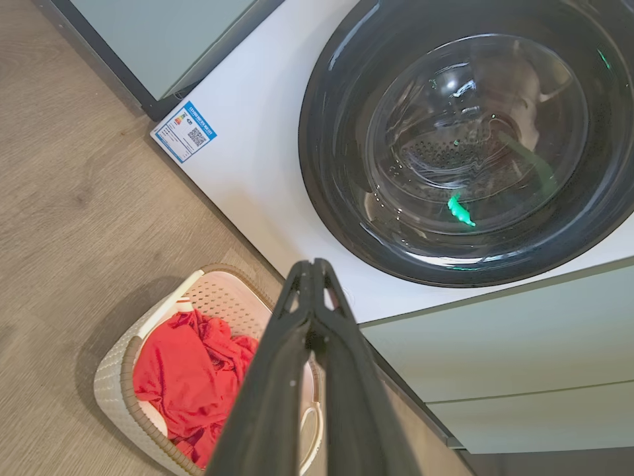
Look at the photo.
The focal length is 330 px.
Looking at the surface at (93, 105) and the basket at (117, 390), the one further back is the surface at (93, 105).
In camera coordinates, the surface at (332, 191) has a depth of 52.6 cm.
The distance between the lens and the surface at (249, 118) is 51.4 cm.
The surface at (479, 251) is at a depth of 52.9 cm.
Looking through the camera, the surface at (327, 50) is about 40.0 cm away.
Of the surface at (394, 106) and the surface at (442, 348), the one in front from the camera's view is the surface at (394, 106).
